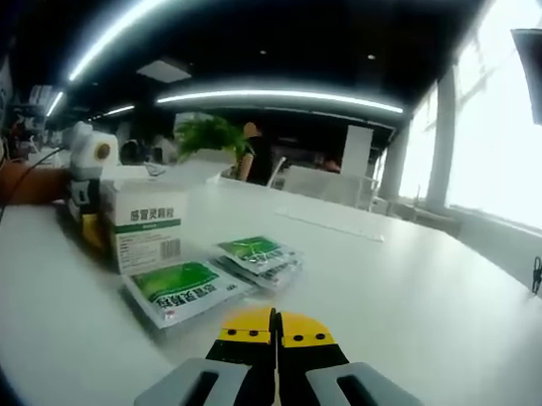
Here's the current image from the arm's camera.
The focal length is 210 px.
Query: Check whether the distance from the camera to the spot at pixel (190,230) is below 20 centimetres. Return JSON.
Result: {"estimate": false}
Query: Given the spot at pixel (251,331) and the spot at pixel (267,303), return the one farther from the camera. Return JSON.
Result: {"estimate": "spot at pixel (267,303)"}
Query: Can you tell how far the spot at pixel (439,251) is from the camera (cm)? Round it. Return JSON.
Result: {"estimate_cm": 42}
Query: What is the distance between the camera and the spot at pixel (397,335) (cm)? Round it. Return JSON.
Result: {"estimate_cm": 13}
